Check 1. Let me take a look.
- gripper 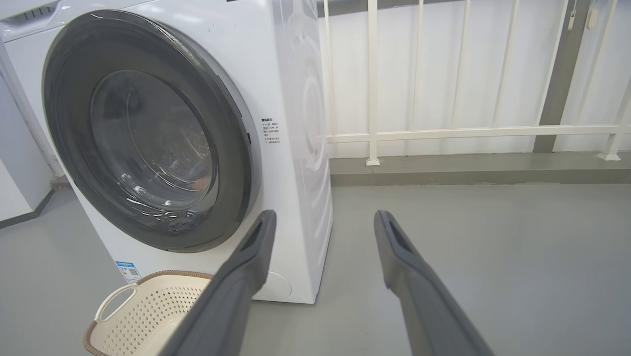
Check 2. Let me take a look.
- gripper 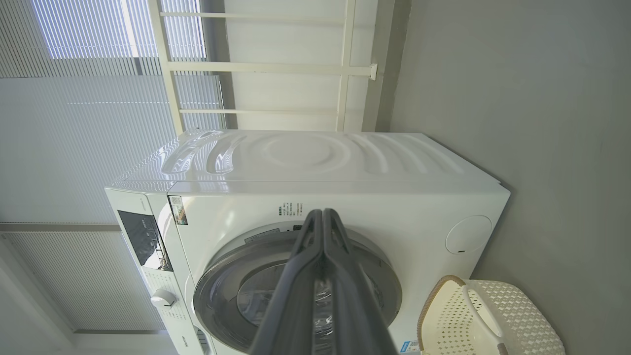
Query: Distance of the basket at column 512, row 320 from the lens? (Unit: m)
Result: Approximately 0.382 m.
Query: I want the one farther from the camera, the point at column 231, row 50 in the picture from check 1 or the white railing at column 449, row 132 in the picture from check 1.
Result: The white railing at column 449, row 132 in the picture from check 1.
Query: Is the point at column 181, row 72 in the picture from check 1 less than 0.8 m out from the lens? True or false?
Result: True.
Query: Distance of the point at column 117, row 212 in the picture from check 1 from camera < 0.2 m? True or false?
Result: False.
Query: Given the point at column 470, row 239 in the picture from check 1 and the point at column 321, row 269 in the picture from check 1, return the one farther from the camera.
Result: The point at column 470, row 239 in the picture from check 1.
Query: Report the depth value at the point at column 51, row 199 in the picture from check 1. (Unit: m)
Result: Approximately 1.424 m.
